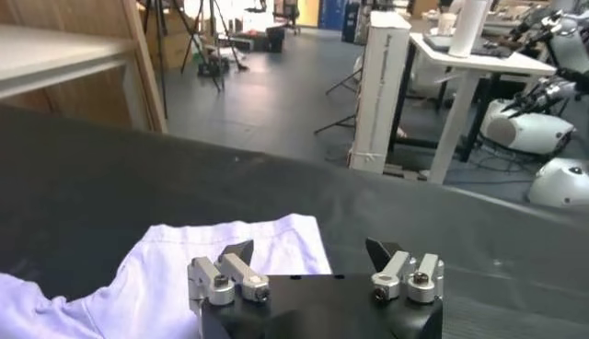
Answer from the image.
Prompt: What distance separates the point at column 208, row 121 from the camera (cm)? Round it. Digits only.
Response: 242

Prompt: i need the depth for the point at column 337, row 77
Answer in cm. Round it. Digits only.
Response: 359

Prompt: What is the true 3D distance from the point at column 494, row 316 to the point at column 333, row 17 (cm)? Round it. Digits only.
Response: 582

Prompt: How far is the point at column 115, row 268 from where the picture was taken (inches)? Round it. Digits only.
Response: 9

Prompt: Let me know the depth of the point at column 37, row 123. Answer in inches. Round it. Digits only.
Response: 17

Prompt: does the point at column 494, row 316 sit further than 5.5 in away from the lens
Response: yep

